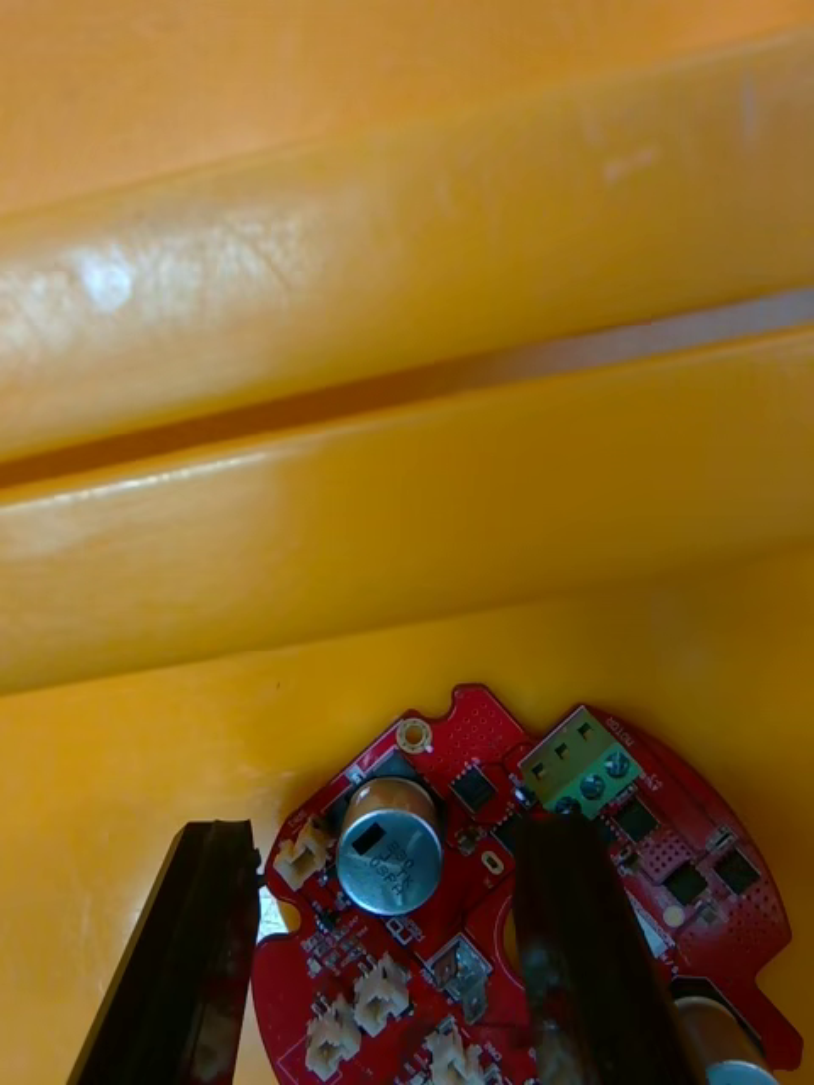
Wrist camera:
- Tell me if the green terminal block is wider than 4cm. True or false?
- false
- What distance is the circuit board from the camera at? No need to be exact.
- ~11cm
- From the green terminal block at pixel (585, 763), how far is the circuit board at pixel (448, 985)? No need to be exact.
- ~4cm
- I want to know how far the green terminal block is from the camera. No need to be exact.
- ~11cm
